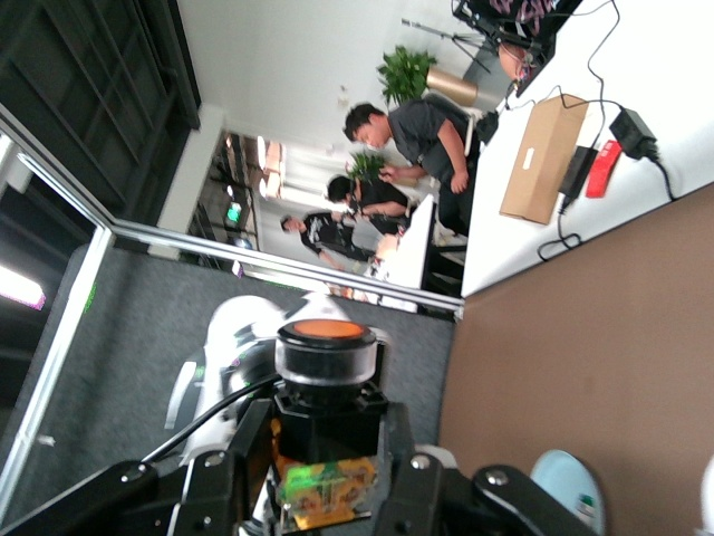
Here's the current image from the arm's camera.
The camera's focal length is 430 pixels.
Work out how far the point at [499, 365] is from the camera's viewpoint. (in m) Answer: 1.114m
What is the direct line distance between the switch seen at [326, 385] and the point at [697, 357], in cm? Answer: 64.8cm
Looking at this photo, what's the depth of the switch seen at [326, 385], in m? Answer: 0.139m
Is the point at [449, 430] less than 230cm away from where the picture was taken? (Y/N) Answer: Y
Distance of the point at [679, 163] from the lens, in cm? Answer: 68.7cm
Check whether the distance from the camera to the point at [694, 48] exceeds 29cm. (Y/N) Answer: Y
